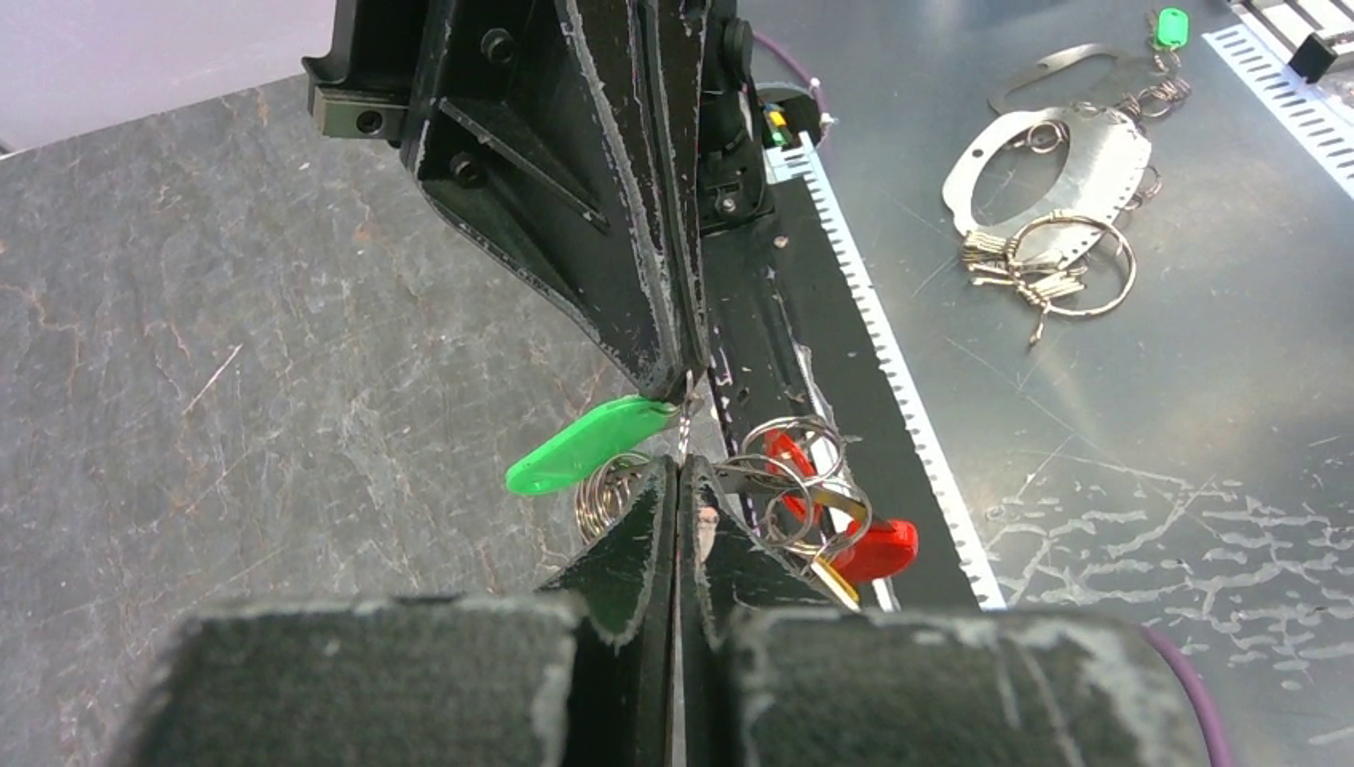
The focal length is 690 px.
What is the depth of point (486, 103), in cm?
15.3
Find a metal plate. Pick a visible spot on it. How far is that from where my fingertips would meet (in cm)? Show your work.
Where the fingertips would meet: at (678, 472), depth ≈ 14.9 cm
Metal plate: at (1097, 182), depth ≈ 50.3 cm
Forward = object depth - fingertip depth = 50.3 - 14.9 = 35.4 cm
Right of the fingertips ≈ 30.3 cm
Down from the fingertips ≈ -16.8 cm
Straight-line distance = √(forward² + right² + down²) = √(35.4² + 30.3² + (-16.8)²) = 49.5 cm
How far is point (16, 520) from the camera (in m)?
0.517
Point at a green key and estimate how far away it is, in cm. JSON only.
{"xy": [628, 419], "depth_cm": 15.3}
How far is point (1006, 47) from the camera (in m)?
0.597
